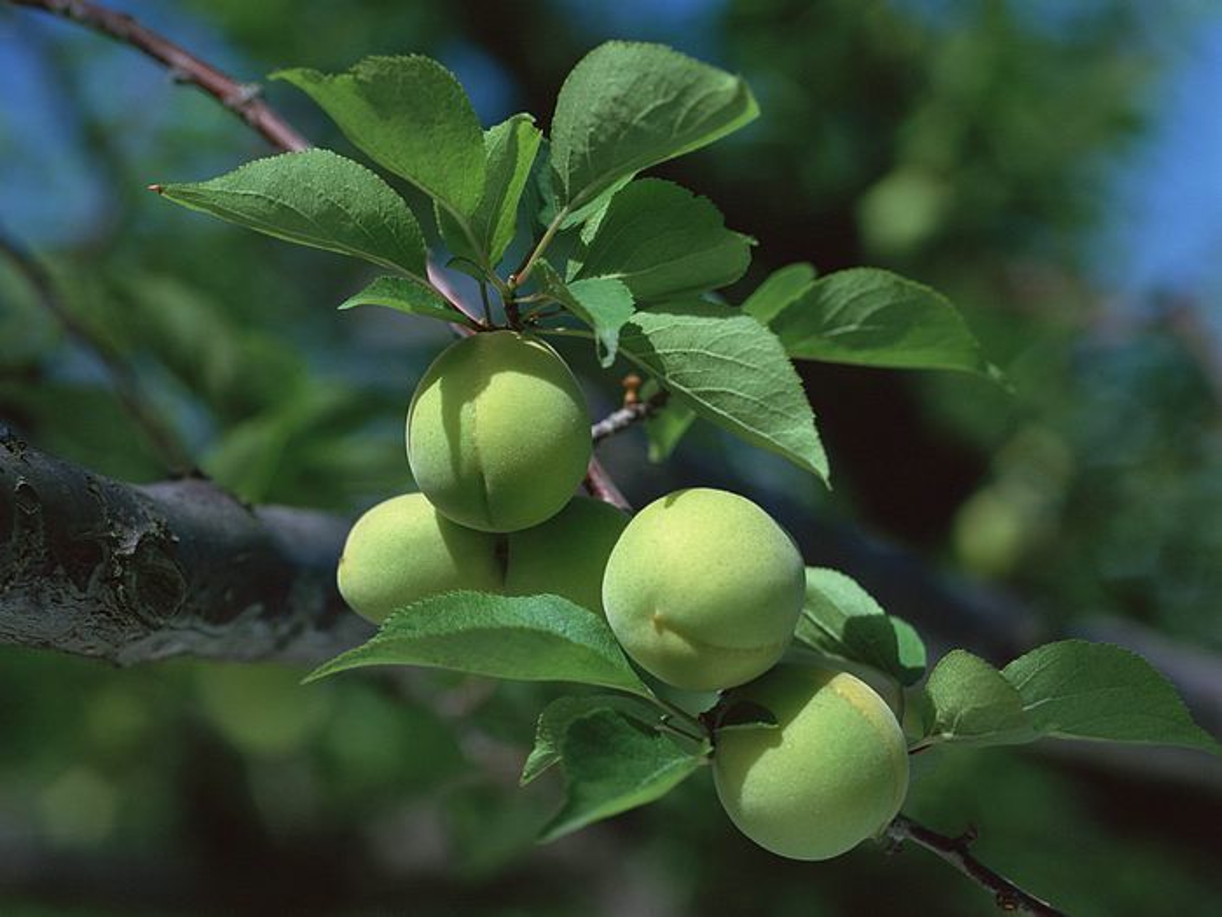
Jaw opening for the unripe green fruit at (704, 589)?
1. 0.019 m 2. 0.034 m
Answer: 2
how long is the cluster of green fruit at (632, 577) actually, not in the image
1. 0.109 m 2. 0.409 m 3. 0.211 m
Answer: 1
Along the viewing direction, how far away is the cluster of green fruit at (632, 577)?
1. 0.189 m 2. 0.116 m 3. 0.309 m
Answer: 3
